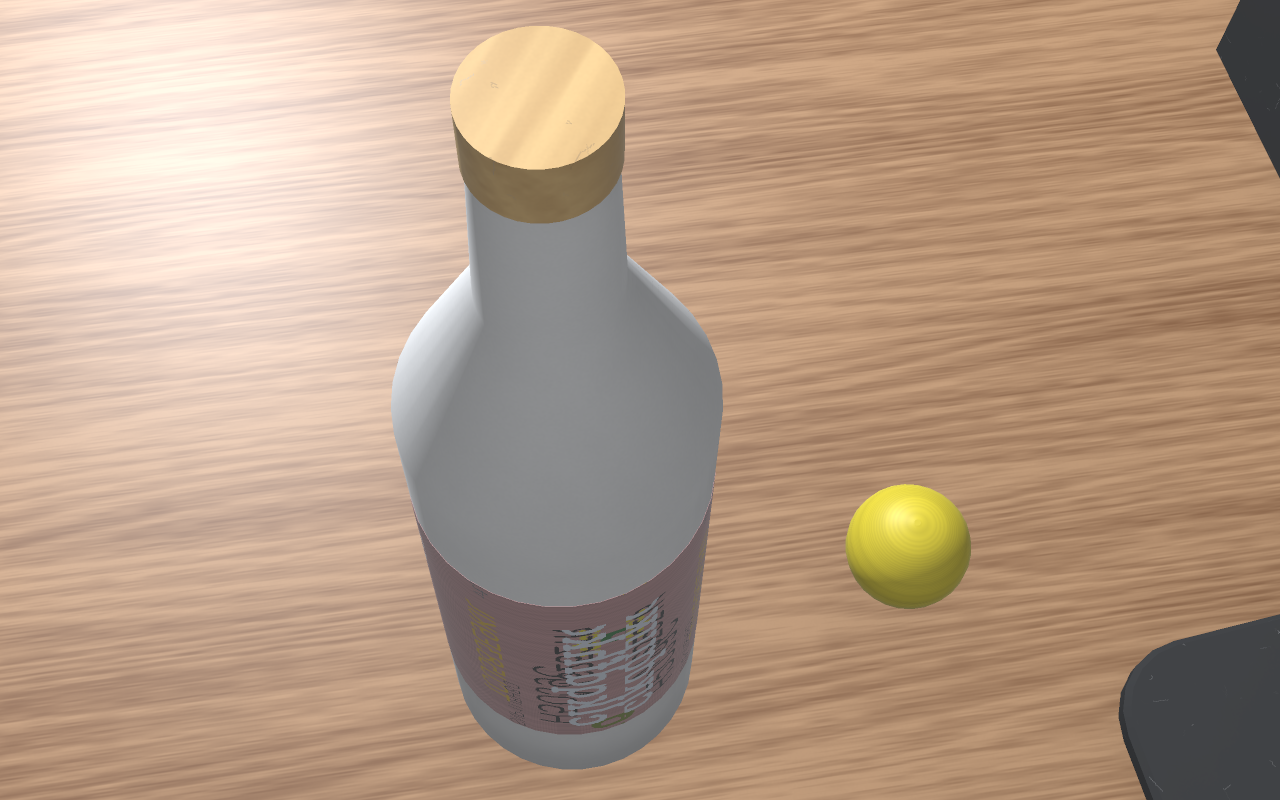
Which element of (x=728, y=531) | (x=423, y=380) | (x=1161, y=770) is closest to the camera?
(x=423, y=380)

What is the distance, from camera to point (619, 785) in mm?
555

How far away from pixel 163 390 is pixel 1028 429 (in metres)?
0.298

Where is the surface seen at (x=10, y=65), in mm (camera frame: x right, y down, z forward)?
(-239, -127, 674)

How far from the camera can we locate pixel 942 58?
0.681 meters

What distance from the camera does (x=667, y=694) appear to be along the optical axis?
532mm

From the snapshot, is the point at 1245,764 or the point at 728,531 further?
the point at 728,531

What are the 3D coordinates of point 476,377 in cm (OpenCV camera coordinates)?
(-3.4, -0.5, 36.5)

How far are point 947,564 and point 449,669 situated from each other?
0.530ft

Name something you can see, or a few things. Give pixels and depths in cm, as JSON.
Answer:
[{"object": "ball", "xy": [908, 546], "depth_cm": 55.0}]

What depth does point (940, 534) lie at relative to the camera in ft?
1.812

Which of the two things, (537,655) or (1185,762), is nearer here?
(537,655)

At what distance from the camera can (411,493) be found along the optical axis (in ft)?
1.365

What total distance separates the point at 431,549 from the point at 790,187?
27.0cm

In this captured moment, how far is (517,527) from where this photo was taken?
386 millimetres

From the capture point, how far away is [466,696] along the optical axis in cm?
55.1

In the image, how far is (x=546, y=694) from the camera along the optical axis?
48.7 cm

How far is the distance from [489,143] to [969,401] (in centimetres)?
34.8
